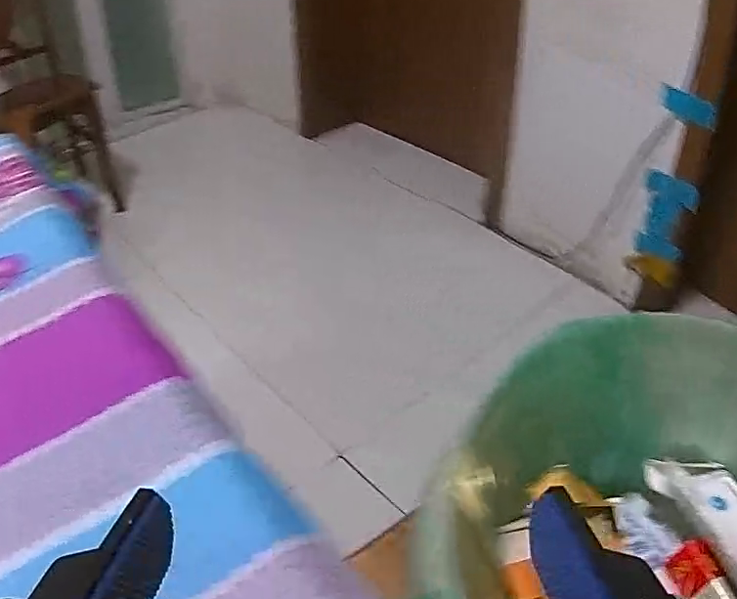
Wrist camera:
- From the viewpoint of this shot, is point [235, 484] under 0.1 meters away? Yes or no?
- No.
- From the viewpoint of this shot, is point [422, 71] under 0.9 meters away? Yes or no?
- No.
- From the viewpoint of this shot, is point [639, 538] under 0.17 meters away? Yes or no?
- No.
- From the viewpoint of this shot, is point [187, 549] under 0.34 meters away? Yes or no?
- Yes.
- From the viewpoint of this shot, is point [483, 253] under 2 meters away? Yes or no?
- Yes.
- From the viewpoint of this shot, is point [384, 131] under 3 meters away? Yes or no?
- Yes.
